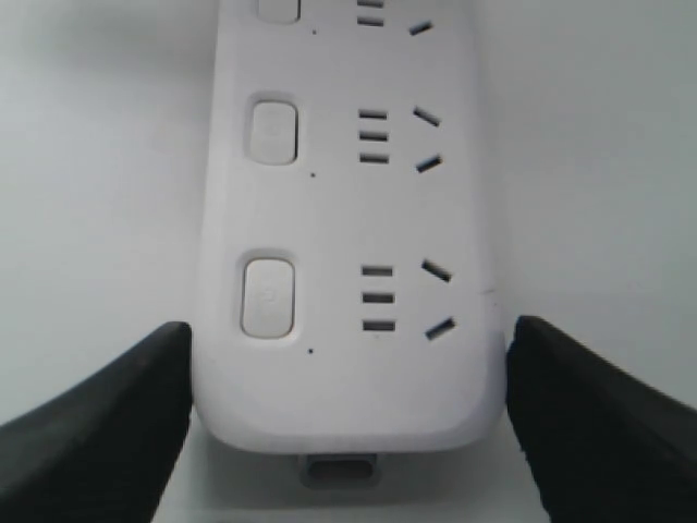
Input: What lateral and vertical jog brings the TCP onto the line toward the power strip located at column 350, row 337 (cm)? No need to be exact. Count left and up as positive.
Output: 0, 1
